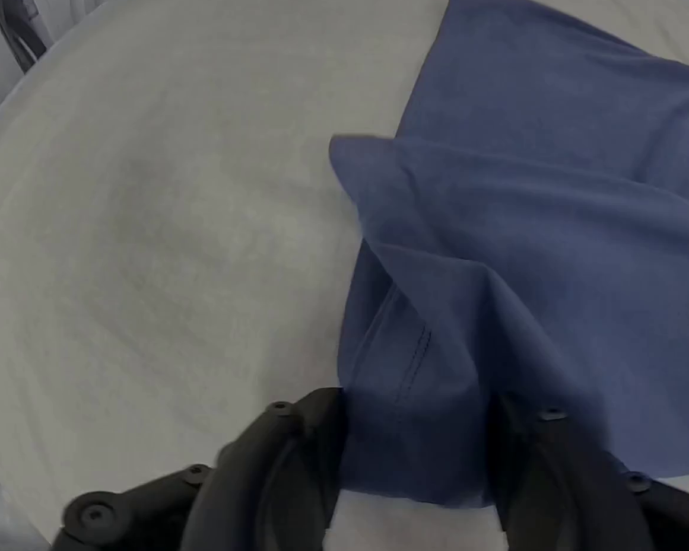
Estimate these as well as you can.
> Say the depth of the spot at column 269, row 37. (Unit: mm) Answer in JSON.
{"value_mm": 218}
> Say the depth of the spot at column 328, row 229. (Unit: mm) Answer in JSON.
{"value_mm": 142}
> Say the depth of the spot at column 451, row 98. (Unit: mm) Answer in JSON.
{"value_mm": 162}
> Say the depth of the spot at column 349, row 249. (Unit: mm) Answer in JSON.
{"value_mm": 136}
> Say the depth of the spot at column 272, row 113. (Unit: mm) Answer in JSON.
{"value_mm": 177}
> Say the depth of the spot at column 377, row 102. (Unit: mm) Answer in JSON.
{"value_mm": 169}
